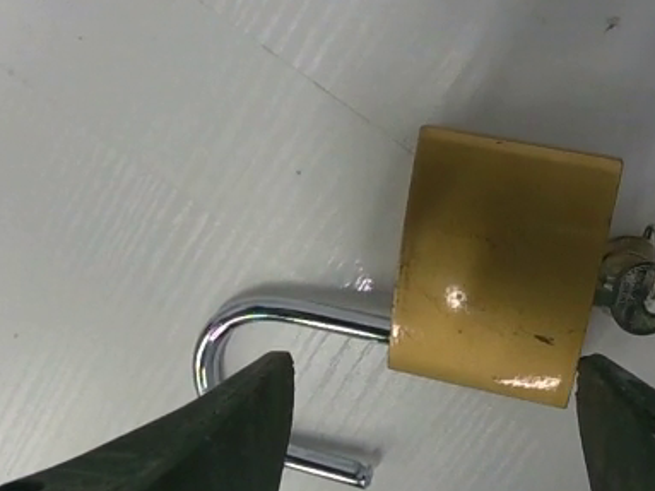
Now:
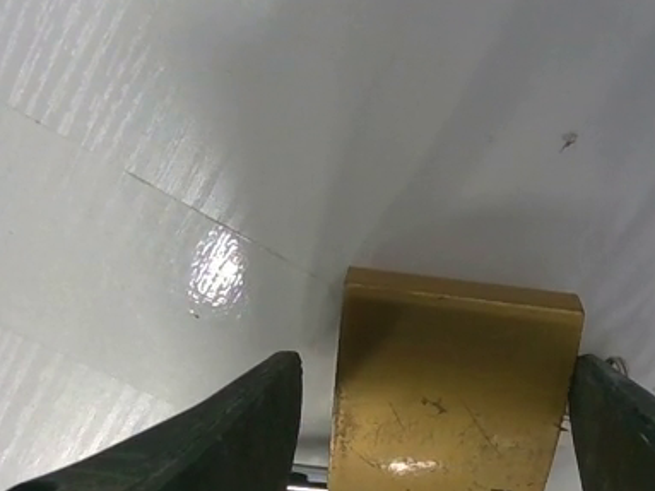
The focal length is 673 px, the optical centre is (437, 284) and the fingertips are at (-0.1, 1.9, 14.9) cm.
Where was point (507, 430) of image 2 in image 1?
[551, 275]
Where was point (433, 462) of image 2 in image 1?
[484, 301]
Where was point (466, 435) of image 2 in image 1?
[514, 276]
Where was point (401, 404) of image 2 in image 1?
[458, 241]
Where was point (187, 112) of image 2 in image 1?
out of view
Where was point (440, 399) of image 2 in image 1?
[492, 235]
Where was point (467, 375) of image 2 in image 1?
[517, 215]
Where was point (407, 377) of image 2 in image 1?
[465, 214]
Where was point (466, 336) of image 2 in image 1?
[517, 178]
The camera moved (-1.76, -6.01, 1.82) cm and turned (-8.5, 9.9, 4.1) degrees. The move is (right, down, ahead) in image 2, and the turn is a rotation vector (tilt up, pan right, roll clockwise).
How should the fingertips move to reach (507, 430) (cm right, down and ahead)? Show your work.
Same point in image 1: (551, 275)
Lens distortion: small
With the camera's turn undone = (551, 275) rotated by (8.5, -9.9, -4.1) degrees = (430, 171)
Parallax in y = 171 - 430 = -259 px
Pixels from centre = 171 - 284 = -113 px
Depth = (focal length * move down - pixels from centre * move ahead) / parallax = (673 * (-6.01) - (-113) * 1.82) / (-259) = (-4044.73 - (-205.66)) / (-259) = -3839.07 / (-259) = 14.8 cm
Right of the camera = (x - centre x) * depth / focal length = (507 - 437) * 14.8 / 673 = 1.5 cm
Down from the camera = (y - centre y) * depth / focal length = (430 - 284) * 14.8 / 673 = 3.2 cm
Offset = (right, down, depth) - fingertips = (1.5, 3.2, 14.8) - (-0.1, 1.9, 14.9) = (1.6, 1.3, -0.1) cm
Between the fingers? yes
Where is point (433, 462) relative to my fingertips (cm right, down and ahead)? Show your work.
Same point in image 1: (484, 301)
Lens distortion: small
With the camera's turn undone = (484, 301) rotated by (8.5, -9.9, -4.1) degrees = (365, 201)
Parallax in y = 201 - 462 = -261 px
Pixels from centre = 201 - 284 = -83 px
Depth = (focal length * move down - pixels from centre * move ahead) / parallax = (673 * (-6.01) - (-83) * 1.82) / (-261) = (-4044.73 - (-151.06)) / (-261) = -3893.67 / (-261) = 14.9 cm
Right of the camera = (x - centre x) * depth / focal length = (433 - 437) * 14.9 / 673 = -0.1 cm
Down from the camera = (y - centre y) * depth / focal length = (462 - 284) * 14.9 / 673 = 3.9 cm
Offset = (right, down, depth) - fingertips = (-0.1, 3.9, 14.9) - (-0.1, 1.9, 14.9) = (0.0, 2.0, 0.0) cm
Between the fingers? maybe
